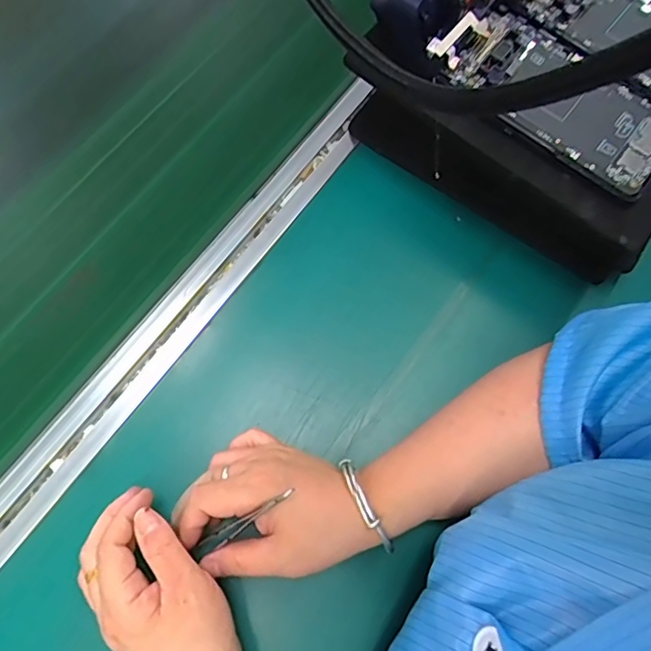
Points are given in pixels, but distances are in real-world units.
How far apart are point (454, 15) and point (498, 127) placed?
8.3 centimetres

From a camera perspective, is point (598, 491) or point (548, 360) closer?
point (598, 491)

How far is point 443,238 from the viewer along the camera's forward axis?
0.479m

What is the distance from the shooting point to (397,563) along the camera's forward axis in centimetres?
38.6

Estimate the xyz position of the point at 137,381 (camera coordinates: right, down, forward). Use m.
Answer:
(-0.150, 0.044, 0.423)

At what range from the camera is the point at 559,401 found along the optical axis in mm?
331

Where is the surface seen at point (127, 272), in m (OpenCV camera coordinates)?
(-0.199, -0.054, 0.533)

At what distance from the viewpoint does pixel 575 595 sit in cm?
24.1

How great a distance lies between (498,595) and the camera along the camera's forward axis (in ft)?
0.877

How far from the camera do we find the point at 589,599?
234 millimetres

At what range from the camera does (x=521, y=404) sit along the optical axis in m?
0.348

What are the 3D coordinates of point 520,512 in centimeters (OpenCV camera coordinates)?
(10.6, 10.2, 30.2)

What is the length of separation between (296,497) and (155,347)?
7.13 inches

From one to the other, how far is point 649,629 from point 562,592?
42 millimetres

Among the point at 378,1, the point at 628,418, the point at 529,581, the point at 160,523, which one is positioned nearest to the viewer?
the point at 529,581

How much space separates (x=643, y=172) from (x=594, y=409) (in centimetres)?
16.5

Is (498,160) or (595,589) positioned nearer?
(595,589)

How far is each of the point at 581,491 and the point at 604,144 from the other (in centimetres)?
23.6

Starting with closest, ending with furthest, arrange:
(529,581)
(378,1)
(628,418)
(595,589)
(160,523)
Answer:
(595,589) < (529,581) < (628,418) < (160,523) < (378,1)

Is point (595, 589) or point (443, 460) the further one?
point (443, 460)

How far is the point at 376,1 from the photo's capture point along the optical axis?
1.228 feet

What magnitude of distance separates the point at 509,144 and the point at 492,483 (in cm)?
23.2

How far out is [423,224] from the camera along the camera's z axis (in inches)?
18.69
